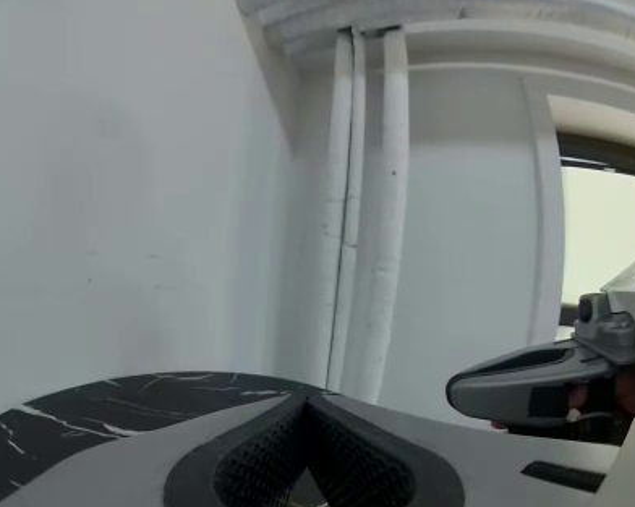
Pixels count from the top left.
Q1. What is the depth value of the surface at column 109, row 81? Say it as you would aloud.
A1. thirty-seven centimetres

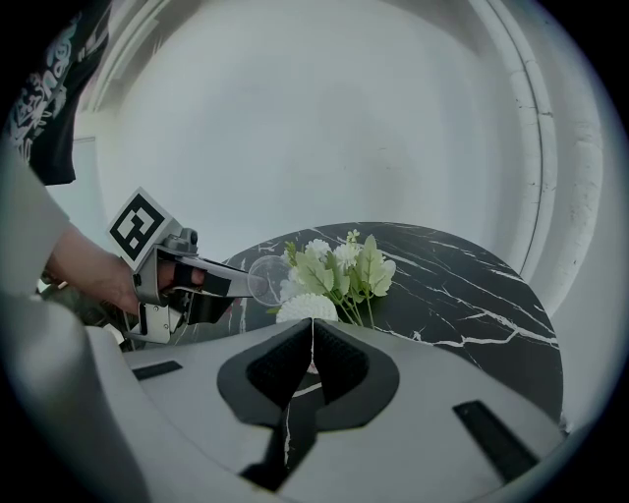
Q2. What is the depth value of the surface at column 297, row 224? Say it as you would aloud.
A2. sixty-seven centimetres

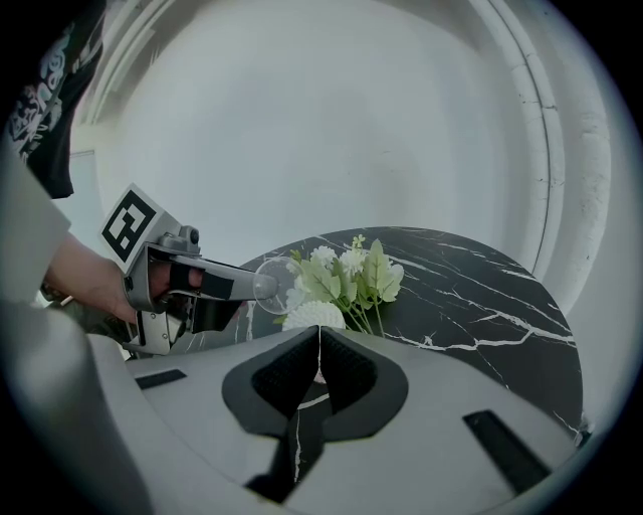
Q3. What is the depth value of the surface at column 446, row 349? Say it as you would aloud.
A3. twelve centimetres

